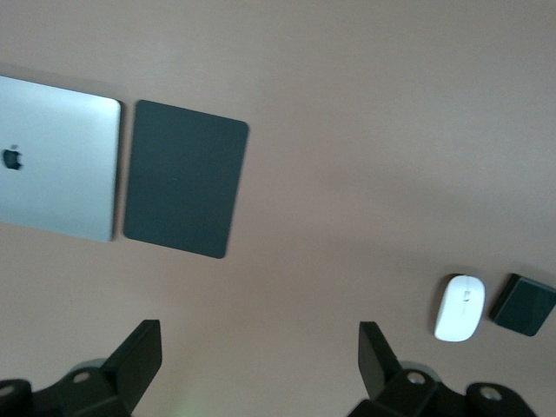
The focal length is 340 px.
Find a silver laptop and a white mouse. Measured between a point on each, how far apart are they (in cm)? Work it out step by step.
Silver laptop: pixel (58, 134), depth ≈ 47.0 cm
White mouse: pixel (460, 313), depth ≈ 50.0 cm
Difference in the image plane ≈ 63.8 cm
Depth difference = 50.0 - 47.0 = 3.0 cm
Total distance = √(difference in the image plane² + depth difference²) = √(63.8² + 3.0²) = 63.9 cm
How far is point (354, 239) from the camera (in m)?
0.504
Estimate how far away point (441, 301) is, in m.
0.510
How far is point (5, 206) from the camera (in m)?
0.504
